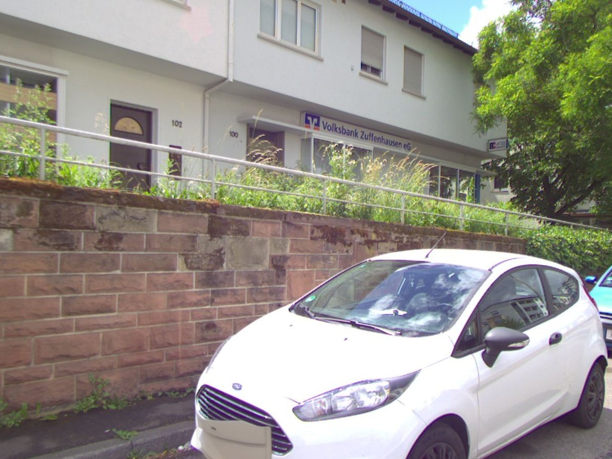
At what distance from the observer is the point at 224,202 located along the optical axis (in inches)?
208

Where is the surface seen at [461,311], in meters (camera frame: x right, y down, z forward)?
(1.59, 0.81, 5.30)

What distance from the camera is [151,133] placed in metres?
10.9

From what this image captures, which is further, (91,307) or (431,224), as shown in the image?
(431,224)

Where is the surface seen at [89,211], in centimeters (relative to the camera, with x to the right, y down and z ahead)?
(-167, -14, 391)

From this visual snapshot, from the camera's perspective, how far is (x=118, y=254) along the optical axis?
4.08 meters

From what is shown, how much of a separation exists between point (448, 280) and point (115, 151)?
314 inches

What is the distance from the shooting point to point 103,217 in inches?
157

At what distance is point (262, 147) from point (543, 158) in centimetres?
1640

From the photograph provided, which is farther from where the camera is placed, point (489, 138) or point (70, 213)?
point (489, 138)

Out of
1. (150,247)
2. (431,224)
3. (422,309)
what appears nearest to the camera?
(150,247)

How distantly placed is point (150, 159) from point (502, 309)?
861cm

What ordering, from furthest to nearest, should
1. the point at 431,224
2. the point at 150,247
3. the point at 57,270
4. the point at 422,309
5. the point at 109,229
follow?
the point at 431,224 > the point at 422,309 > the point at 150,247 > the point at 109,229 > the point at 57,270

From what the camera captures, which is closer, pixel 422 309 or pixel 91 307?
pixel 91 307

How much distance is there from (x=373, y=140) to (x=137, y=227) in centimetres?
1186

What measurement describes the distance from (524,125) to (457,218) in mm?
10786

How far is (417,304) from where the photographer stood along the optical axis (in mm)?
4788

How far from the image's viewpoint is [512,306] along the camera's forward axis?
13.4 feet

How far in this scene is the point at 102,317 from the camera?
3.97 meters

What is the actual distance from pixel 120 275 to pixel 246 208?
53.2 inches

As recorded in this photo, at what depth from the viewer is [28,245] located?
363 centimetres

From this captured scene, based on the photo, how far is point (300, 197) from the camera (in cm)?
601

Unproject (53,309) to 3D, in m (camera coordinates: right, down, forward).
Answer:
(-1.88, 0.58, 3.74)
